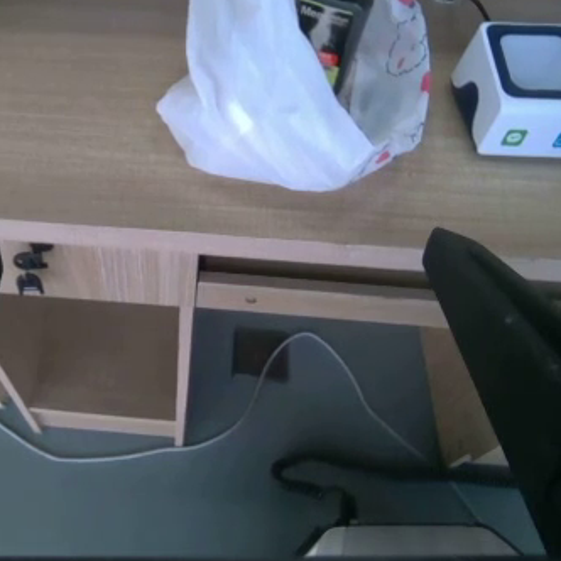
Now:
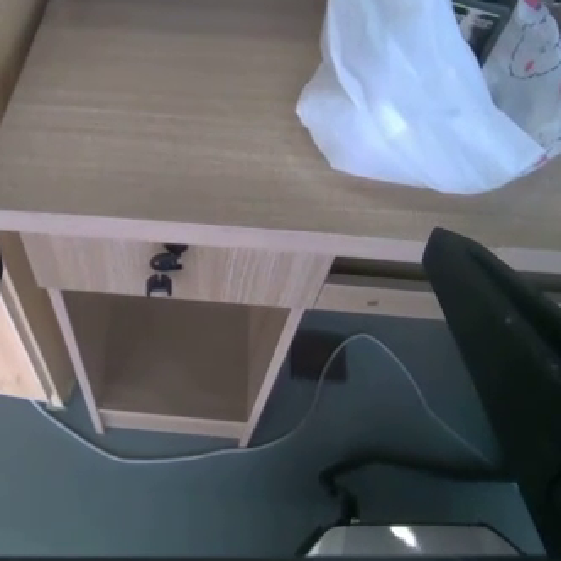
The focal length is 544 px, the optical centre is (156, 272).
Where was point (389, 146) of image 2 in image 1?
[239, 143]
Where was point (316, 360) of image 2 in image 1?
[257, 359]
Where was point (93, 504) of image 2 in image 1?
[27, 503]
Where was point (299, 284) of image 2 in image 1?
[173, 282]
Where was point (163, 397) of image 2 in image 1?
[93, 396]
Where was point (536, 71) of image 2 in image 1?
[405, 68]
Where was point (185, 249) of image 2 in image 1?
[50, 248]
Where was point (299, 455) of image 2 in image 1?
[235, 453]
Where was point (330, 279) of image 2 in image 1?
[202, 277]
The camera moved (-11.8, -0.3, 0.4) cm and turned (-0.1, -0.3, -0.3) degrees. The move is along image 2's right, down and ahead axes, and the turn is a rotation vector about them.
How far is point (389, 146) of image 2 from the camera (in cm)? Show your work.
Match in image 1: (239, 143)
Lens distortion: small
Corrected for the turn = (239, 143) rotated by (0.1, 0.3, 0.3) degrees = (243, 142)
Disparity in x = 243 - 389 = -146 px
Pixels from centre = 243 - 156 = 87 px
Depth = (focal length * move right - pixels from centre * move ahead) / disparity = (544 * (-11.8) - 87 * 0.4) / (-146) = (-6419.2 - 34.8) / (-146) = -6454 / (-146) = 44.2 cm
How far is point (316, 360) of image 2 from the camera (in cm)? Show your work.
Match in image 1: (257, 359)
Lens distortion: small
Corrected for the turn = (257, 359) rotated by (0.1, 0.3, 0.3) degrees = (259, 359)
Disparity in x = 259 - 316 = -57 px
Pixels from centre = 259 - 156 = 103 px
Depth = (focal length * move right - pixels from centre * move ahead) / disparity = (544 * (-11.8) - 103 * 0.4) / (-57) = (-6419.2 - 41.2) / (-57) = -6460.4 / (-57) = 113.3 cm
